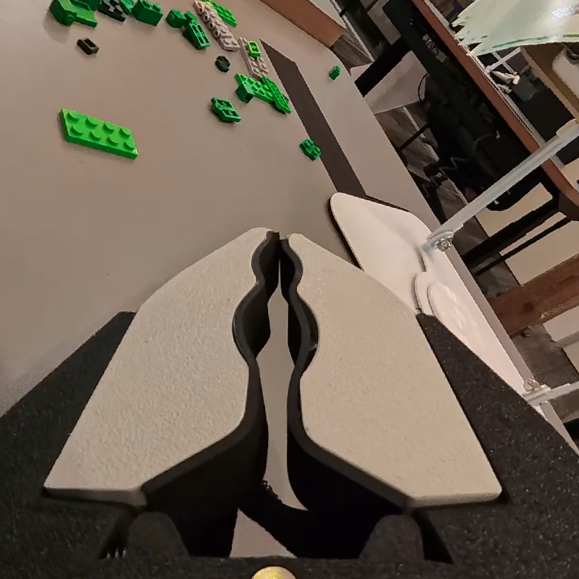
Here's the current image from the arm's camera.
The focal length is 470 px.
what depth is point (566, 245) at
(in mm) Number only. 3361
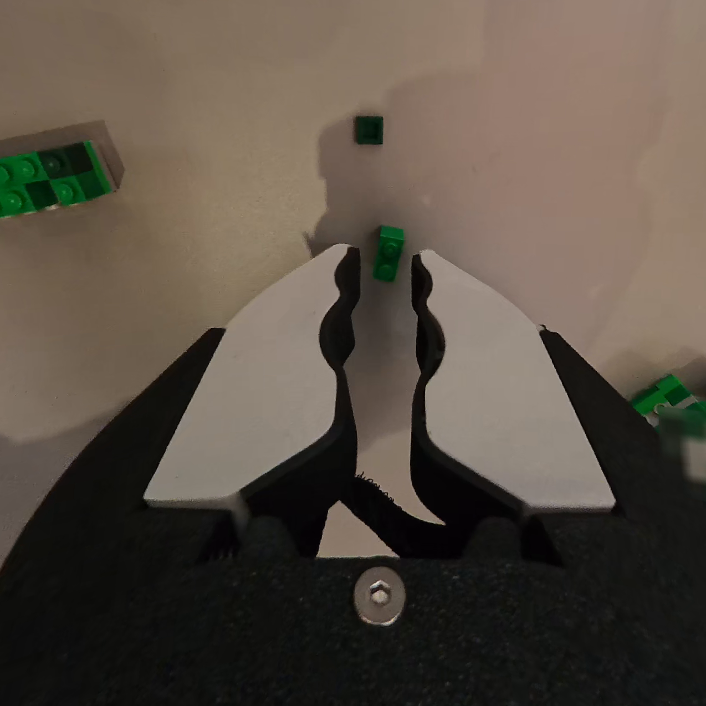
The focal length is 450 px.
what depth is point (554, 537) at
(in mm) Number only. 62
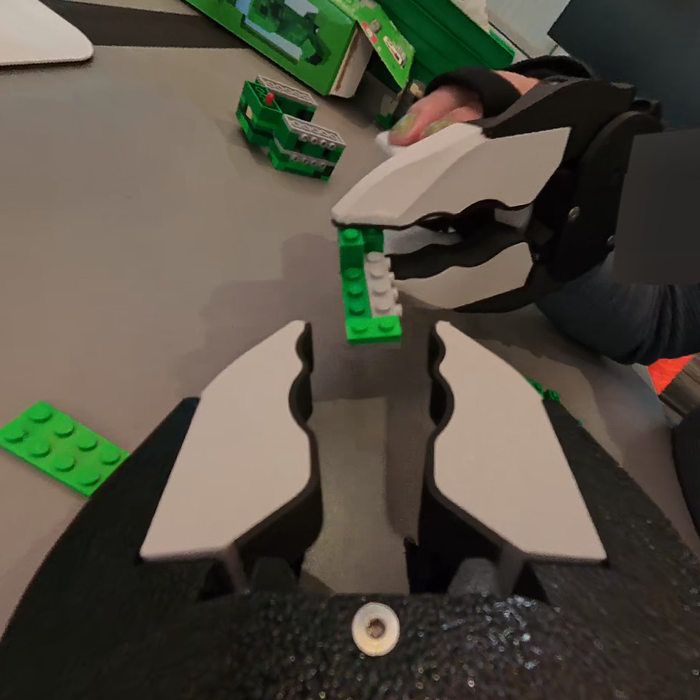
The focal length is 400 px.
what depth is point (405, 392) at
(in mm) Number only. 221
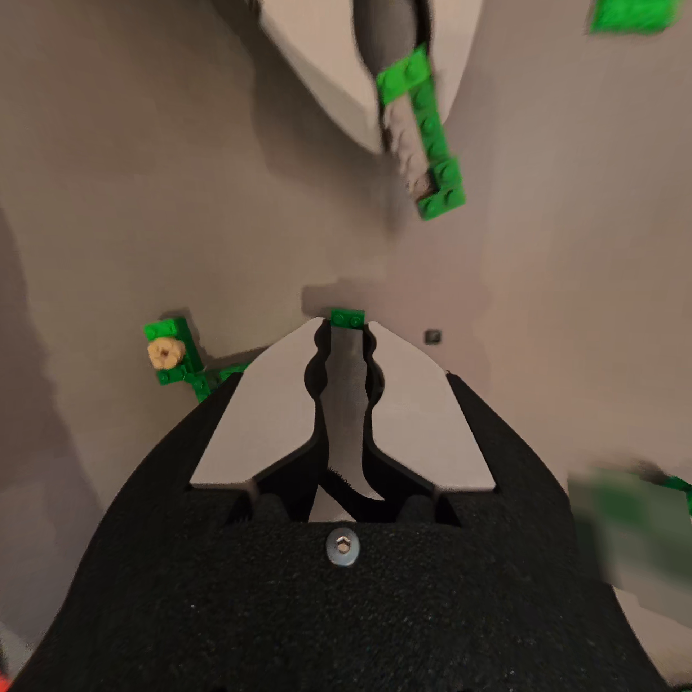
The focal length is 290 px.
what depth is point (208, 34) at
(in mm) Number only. 132
